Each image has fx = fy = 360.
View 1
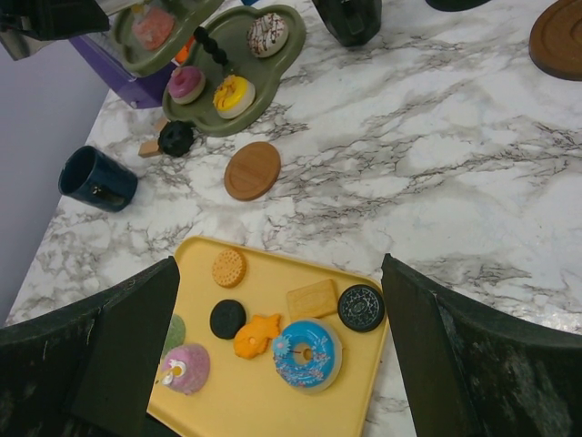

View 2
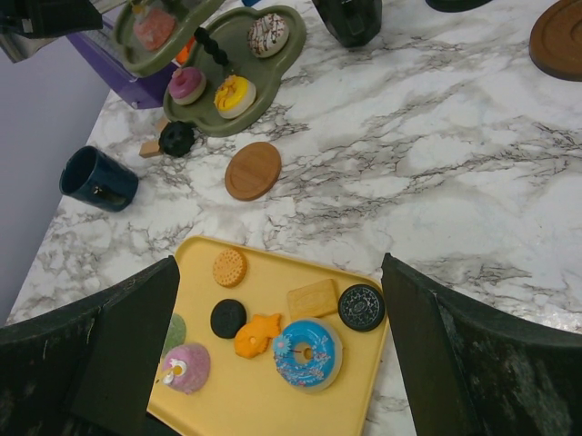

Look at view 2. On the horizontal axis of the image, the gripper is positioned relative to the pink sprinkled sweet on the right.
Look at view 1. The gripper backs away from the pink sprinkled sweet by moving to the right.
